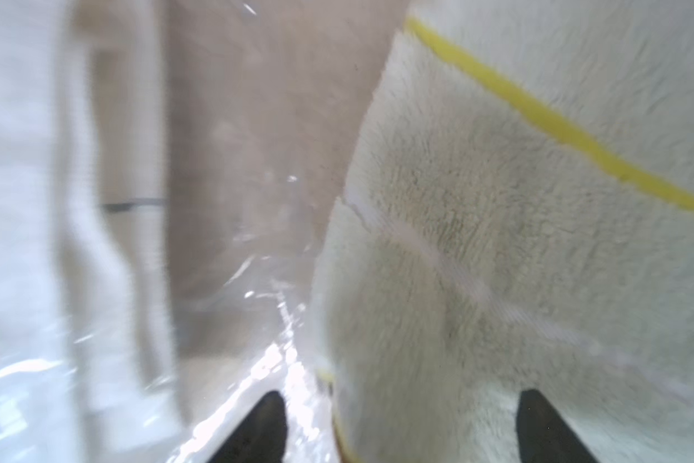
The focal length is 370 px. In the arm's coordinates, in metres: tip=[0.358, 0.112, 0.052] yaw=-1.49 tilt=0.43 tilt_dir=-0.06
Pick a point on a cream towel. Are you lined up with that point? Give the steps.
Cream towel: at (22, 342)
Where the gripper would land: (394, 344)
Offset right in the image ~ -0.091 m
Offset up in the image ~ 0.018 m
Image right, in the arm's axes = (cos(yaw), sin(yaw)) = (cos(-1.49), sin(-1.49)) = (0.081, -0.997)
Image up, in the arm's axes = (-sin(yaw), cos(yaw)) = (0.997, 0.081)
Move = offset right * image right + offset up * image up = -0.091 * (0.081, -0.997) + 0.018 * (0.997, 0.081) = (0.011, 0.092) m
New position = tip + move = (0.358, 0.112) + (0.011, 0.092) = (0.369, 0.204) m
Distance to move = sqrt(0.011**2 + 0.092**2) = 0.093 m
Lined up (within 0.02 m)? 0.093 >= 0.02, so no
